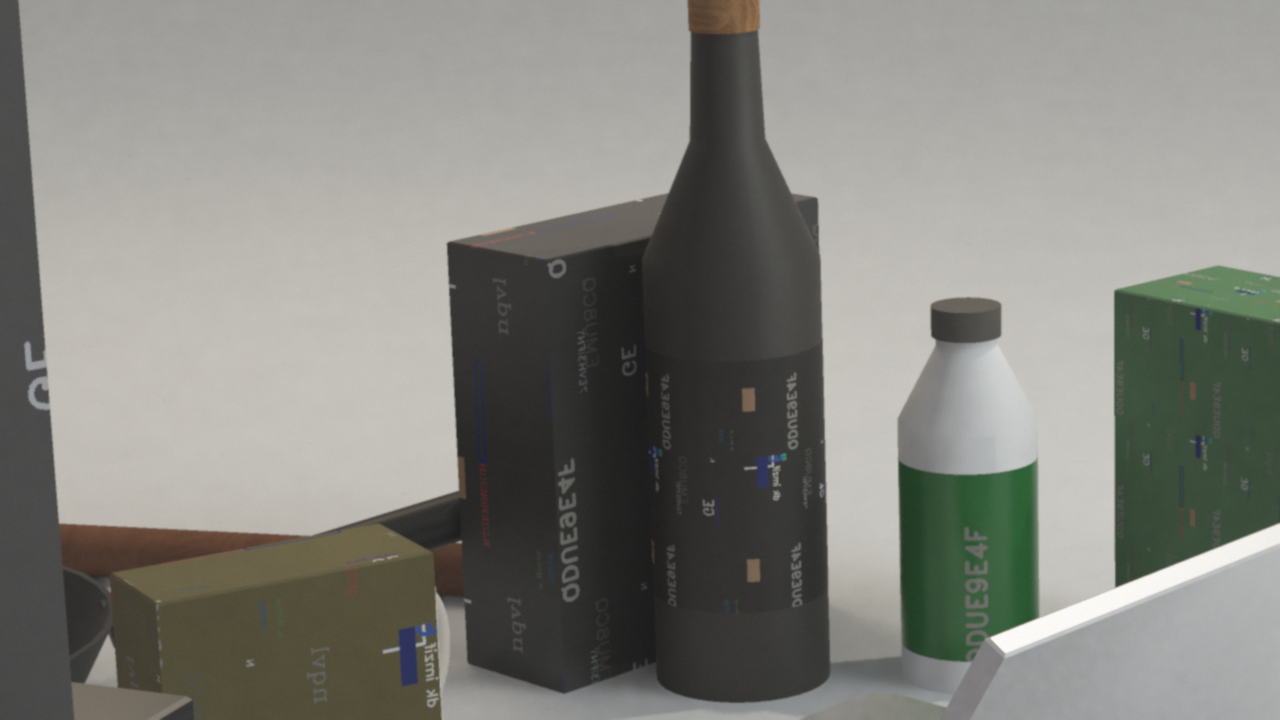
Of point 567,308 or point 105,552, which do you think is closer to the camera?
point 567,308

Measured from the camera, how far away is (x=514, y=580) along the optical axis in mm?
1524

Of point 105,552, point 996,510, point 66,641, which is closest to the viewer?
point 66,641

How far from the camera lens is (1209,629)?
1.054m

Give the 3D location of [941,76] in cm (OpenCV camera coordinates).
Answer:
(26.6, -25.0, 309.0)

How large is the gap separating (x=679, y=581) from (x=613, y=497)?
5.1cm

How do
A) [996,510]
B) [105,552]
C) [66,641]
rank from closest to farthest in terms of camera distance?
[66,641], [996,510], [105,552]

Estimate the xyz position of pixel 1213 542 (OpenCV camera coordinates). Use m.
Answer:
(0.240, 0.077, 1.471)

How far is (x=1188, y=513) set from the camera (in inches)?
58.23

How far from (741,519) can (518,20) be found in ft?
6.862

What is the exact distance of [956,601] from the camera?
4.878 feet

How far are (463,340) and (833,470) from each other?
0.382m

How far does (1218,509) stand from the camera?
1465 millimetres

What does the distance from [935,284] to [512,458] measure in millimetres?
811

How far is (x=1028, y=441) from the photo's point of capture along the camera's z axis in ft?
4.862

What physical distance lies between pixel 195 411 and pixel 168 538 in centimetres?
34.1

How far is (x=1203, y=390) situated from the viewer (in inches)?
57.47

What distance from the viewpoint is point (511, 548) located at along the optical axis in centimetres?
152.2

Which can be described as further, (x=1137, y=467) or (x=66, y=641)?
(x=1137, y=467)

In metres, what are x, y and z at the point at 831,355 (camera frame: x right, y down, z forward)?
(0.115, -0.003, 2.098)

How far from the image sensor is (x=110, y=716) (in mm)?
784

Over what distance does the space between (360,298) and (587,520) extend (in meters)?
0.811
